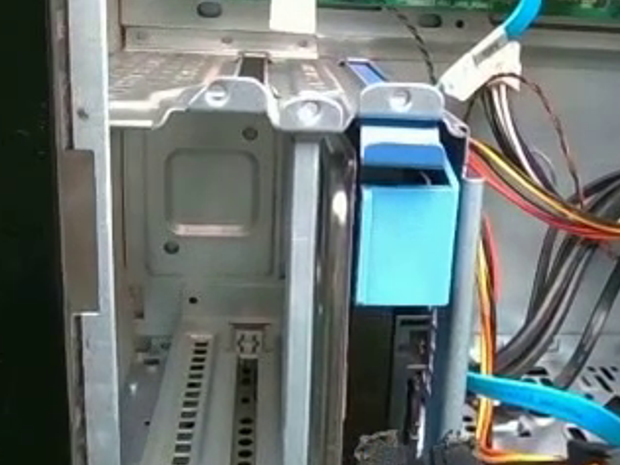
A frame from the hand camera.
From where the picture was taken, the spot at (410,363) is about 18 centimeters away.
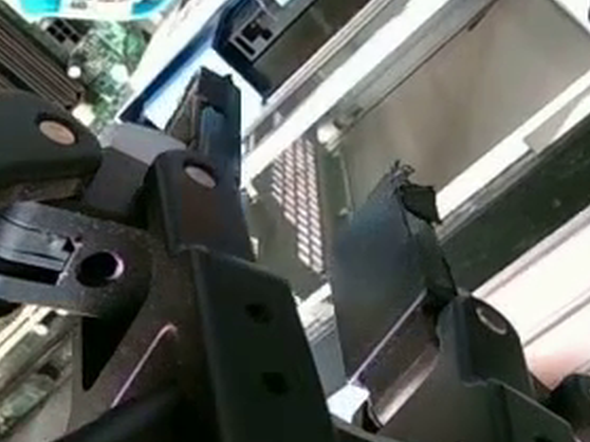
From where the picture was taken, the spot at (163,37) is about 25 centimeters away.
